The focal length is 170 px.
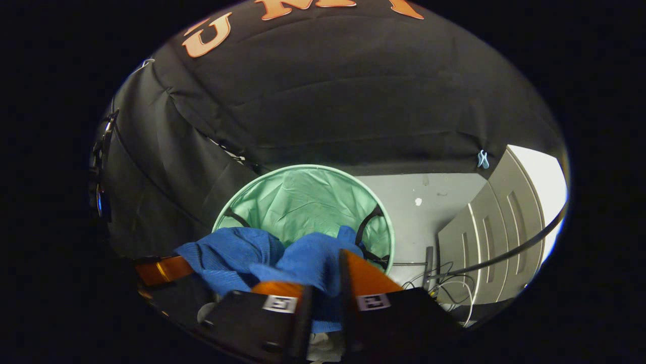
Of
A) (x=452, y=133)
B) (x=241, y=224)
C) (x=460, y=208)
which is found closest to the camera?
(x=241, y=224)

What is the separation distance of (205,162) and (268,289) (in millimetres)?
970

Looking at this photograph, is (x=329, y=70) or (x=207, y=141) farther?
(x=207, y=141)

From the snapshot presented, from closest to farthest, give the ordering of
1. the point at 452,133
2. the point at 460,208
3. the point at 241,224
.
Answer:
the point at 241,224 → the point at 452,133 → the point at 460,208

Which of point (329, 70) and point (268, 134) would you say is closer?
point (329, 70)

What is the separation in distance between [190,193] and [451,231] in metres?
1.371

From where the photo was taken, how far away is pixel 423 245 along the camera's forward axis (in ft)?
2.591

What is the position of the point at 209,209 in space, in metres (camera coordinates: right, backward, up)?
(-0.698, -0.789, -0.159)

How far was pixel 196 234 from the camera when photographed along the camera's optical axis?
69.6 cm

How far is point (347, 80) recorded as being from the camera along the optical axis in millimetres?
502

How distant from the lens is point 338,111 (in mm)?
655

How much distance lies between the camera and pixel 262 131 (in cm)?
76.3

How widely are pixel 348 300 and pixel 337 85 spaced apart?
0.702m

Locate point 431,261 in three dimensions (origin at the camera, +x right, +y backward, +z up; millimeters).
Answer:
(625, -689, -496)

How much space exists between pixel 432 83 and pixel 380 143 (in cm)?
47.7

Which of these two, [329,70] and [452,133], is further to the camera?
[452,133]

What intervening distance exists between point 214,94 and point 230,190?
66.2cm

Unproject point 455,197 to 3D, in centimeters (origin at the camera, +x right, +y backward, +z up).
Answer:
(92.3, -85.9, -9.6)

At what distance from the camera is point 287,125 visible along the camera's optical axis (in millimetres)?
730

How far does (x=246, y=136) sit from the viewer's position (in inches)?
31.22

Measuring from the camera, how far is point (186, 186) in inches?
26.50

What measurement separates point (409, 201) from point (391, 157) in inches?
14.63

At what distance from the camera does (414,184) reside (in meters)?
1.027
